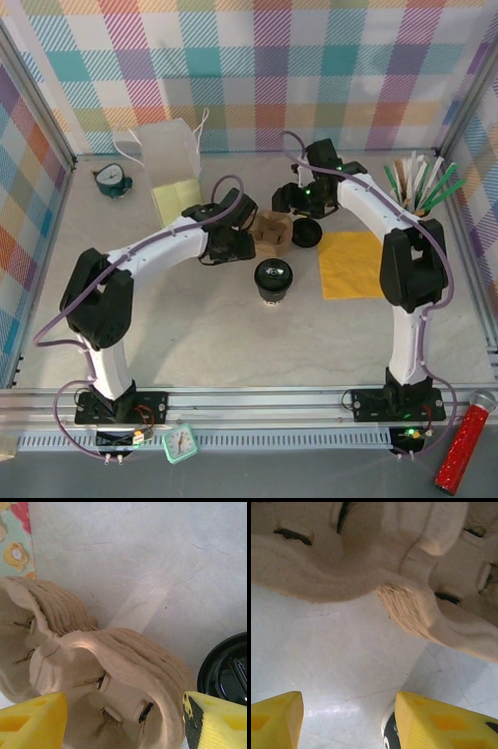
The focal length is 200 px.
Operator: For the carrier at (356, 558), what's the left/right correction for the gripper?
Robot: 0.3 cm to the right
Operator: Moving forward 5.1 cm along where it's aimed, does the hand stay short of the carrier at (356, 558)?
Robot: no
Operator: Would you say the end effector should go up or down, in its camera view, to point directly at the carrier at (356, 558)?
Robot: up
